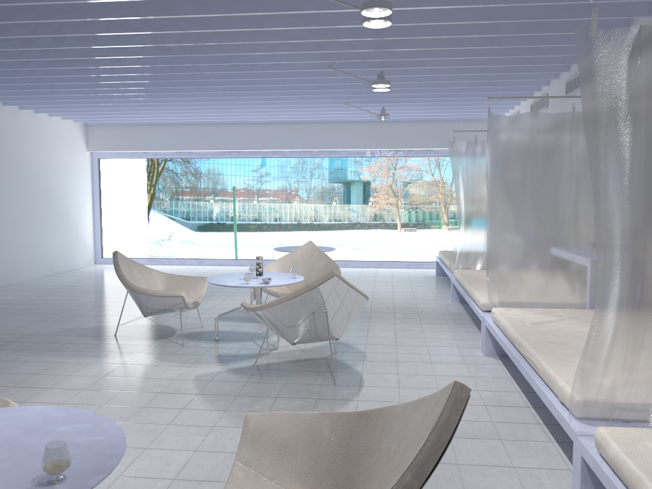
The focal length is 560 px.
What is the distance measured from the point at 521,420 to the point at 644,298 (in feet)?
4.04

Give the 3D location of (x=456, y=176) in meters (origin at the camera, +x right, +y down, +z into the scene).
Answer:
(1.51, -0.79, 6.53)

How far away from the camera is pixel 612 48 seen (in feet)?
6.80

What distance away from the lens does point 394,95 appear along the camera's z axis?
23.4 ft

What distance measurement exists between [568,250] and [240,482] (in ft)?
11.0

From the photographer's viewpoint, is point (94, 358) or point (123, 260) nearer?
point (94, 358)

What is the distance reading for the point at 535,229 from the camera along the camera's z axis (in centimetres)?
429

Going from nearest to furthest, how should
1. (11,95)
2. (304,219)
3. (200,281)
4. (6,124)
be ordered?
(200,281), (11,95), (6,124), (304,219)

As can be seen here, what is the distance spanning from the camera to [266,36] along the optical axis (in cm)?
448

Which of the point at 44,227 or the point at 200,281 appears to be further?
the point at 44,227

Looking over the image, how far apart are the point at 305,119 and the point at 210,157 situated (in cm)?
182

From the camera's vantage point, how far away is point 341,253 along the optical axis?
1133 centimetres

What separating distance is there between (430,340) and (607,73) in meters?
3.10

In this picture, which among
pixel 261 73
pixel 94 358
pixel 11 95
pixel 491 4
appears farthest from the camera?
pixel 11 95

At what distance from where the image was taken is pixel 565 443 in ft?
9.28

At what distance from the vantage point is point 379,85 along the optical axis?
17.2 ft

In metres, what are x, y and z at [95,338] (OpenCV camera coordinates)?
(-2.00, 0.81, 4.90)

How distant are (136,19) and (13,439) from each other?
11.4ft

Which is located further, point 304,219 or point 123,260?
point 304,219

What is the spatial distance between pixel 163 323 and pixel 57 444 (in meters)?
4.15

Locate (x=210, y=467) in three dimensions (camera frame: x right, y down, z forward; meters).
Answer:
(-0.53, 1.02, 2.58)

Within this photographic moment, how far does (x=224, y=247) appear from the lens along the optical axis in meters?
11.6

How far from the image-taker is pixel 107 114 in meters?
8.65
